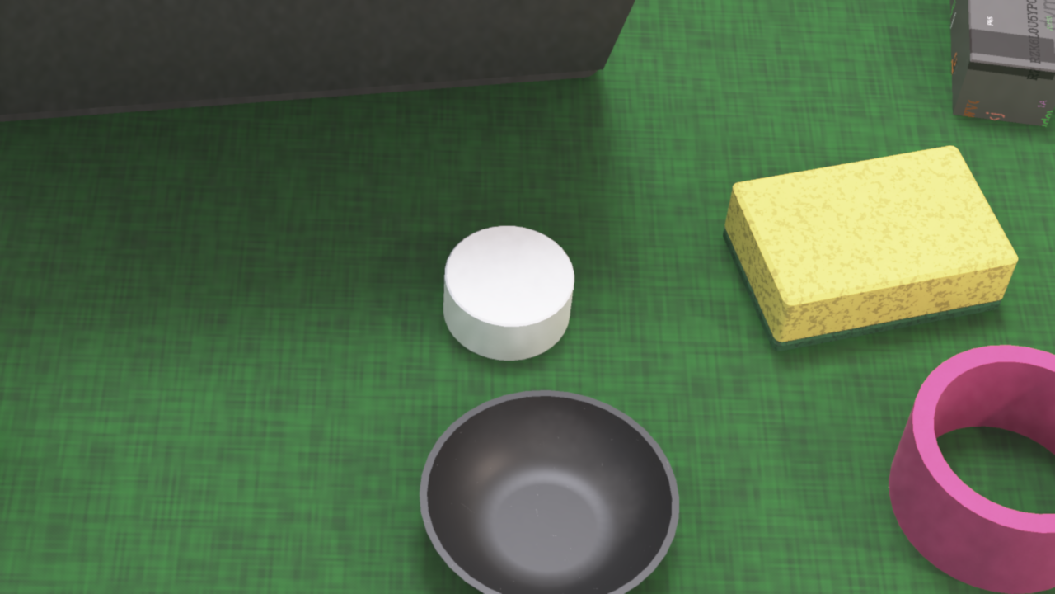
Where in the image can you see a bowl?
(549,497)

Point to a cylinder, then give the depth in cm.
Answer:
(508, 293), 86.6 cm

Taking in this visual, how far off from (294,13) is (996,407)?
35.2 centimetres

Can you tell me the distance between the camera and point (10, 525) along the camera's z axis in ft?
2.651

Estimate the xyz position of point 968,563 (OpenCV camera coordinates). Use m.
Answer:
(0.182, 0.110, 0.808)

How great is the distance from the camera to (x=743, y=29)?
3.342 feet

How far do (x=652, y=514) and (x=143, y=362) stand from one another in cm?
23.4

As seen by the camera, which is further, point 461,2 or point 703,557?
point 461,2

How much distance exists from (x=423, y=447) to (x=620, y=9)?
0.224 meters

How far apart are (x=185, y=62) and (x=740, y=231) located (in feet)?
0.874

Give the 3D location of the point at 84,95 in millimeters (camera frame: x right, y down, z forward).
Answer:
(-209, -95, 928)

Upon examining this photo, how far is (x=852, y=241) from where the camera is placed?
2.901 ft

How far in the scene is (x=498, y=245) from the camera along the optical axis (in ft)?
2.896

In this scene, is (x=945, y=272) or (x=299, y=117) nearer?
(x=945, y=272)

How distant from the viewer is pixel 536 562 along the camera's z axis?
2.650ft

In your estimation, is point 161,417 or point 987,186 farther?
point 987,186

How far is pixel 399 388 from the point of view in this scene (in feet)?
2.832

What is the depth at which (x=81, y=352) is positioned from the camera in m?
0.865

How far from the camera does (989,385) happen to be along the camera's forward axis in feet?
2.773
